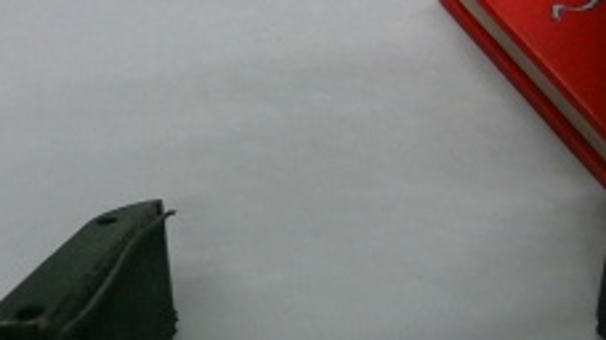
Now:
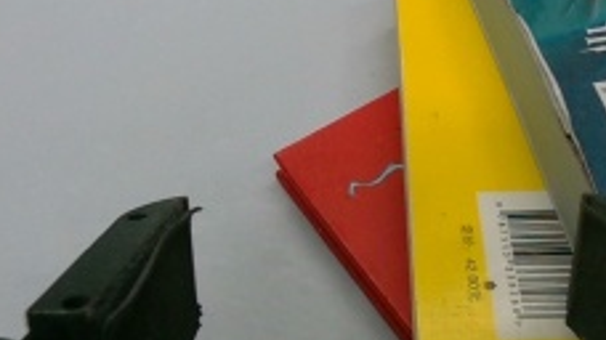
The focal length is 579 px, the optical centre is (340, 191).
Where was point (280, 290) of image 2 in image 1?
[454, 125]
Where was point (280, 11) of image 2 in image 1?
out of view
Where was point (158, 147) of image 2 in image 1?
out of view
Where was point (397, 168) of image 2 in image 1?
out of view
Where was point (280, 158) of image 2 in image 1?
out of view
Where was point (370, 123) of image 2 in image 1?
out of view
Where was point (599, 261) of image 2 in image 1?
on the gripper
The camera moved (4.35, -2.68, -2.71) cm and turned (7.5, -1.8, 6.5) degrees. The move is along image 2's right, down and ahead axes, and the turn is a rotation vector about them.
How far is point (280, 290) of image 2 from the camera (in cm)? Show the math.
Match in image 1: (454, 125)
Lens distortion: small
Without the rotation = (454, 125) rotated by (-7.5, 1.8, -6.5) degrees = (468, 187)
Disparity in x = 468 − 280 = 188 px
Pixels from centre = 468 − 340 = 128 px
Depth = (focal length × move right − pixels from centre × move ahead) / disparity = (579 × 4.35 − 128 × (-2.71)) / 188 = (2518.65 − (-346.88)) / 188 = 2865.53 / 188 = 15.2 cm
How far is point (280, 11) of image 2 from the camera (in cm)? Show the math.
Match in image 1: out of view, so can't triangulate
Depth ≈ 22.2 cm
